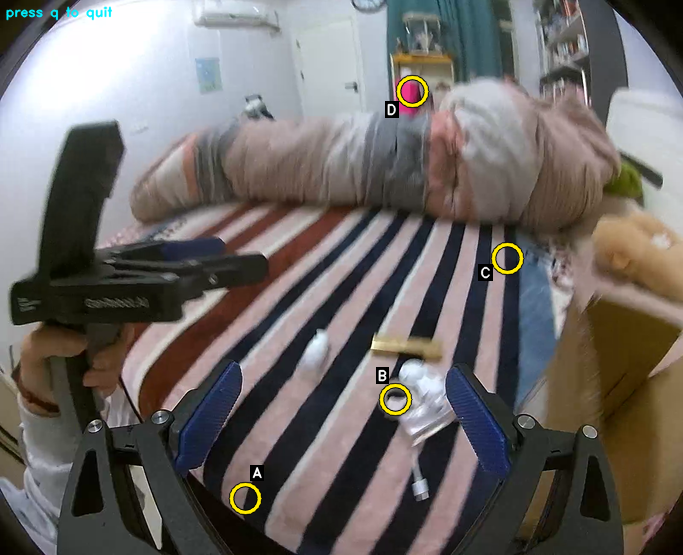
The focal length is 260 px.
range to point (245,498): 19.3 centimetres
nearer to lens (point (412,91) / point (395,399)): point (395,399)
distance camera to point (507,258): 45.3 centimetres
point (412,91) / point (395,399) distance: 268.4 centimetres
